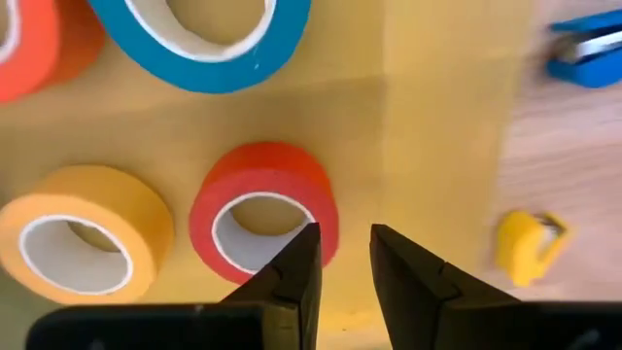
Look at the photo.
Vector, fingertips to the small blue stapler, camera axes x right, y down, z forward, centimetres.

[8.9, -6.1, 0.5]

Give the coordinates of the roll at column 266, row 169 relative to where the fingertips meet when the gripper is closed, in centimetres, camera axes x right, y down, z forward.

[-2.8, -2.2, 1.0]

